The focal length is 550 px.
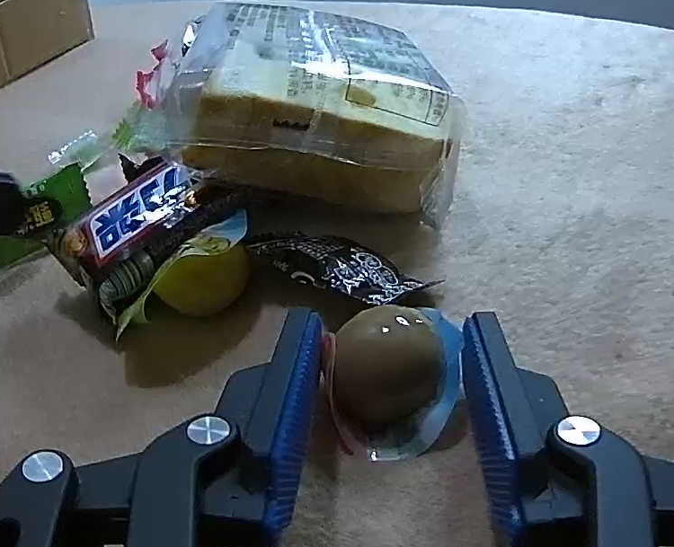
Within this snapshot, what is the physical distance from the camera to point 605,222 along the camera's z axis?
170 mm

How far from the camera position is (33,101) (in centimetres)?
31.5

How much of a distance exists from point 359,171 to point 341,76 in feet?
0.098

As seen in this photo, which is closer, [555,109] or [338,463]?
[338,463]

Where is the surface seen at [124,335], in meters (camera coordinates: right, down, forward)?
(-0.062, 0.019, 0.154)

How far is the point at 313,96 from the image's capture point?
0.153 m

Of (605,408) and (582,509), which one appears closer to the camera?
(582,509)

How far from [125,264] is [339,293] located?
0.201ft

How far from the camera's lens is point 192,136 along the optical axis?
0.151 metres

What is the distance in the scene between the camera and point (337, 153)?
15.7cm

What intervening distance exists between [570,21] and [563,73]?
0.108 meters

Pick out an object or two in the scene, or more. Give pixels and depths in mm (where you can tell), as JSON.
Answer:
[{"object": "black packet", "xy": [347, 270], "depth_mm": 145}, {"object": "clear wrapper", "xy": [389, 369]}, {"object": "yellow round snack", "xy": [203, 279], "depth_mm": 146}]

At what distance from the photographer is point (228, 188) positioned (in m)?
0.163

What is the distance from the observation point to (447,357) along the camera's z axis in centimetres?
12.8

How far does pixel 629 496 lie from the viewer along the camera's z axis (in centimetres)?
6.4

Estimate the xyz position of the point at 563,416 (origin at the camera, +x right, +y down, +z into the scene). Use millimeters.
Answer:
(37, 25, 86)

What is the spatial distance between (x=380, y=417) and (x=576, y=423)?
0.049m

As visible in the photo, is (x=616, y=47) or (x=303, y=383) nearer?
(x=303, y=383)
